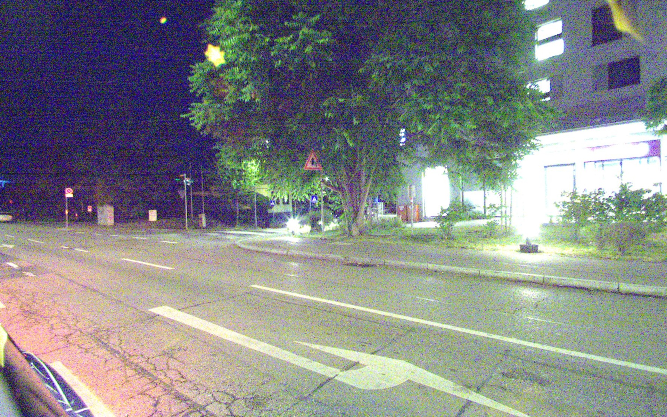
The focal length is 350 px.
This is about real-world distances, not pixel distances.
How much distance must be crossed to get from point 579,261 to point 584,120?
10.8 meters

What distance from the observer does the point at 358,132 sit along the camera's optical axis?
9720 mm

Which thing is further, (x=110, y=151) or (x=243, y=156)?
(x=110, y=151)

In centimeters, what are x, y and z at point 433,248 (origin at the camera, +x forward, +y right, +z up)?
(952, 290, -111)

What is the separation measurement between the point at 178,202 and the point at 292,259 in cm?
3836

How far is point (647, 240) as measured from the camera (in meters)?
7.59

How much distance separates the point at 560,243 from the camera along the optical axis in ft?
32.2

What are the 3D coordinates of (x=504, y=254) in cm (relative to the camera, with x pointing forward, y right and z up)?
(836, 425, -110)

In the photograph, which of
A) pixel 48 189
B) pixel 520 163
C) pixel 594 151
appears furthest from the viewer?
pixel 48 189

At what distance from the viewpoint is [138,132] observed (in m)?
32.2

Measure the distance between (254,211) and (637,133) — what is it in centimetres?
3264

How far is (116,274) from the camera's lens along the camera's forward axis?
7.82m

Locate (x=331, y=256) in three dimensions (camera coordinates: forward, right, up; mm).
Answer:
(9380, 81, -1287)

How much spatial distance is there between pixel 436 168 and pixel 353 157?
9.80ft

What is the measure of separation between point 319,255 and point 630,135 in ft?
53.5

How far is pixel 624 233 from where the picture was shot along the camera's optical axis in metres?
7.75

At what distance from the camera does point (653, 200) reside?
28.5 feet

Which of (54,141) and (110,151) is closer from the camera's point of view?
(110,151)

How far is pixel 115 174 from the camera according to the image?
2768 cm

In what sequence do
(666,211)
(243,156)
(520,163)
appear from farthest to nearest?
(243,156) → (520,163) → (666,211)

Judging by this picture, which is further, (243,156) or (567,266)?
(243,156)

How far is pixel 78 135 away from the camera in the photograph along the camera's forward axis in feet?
125

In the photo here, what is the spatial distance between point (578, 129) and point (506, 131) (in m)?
6.57
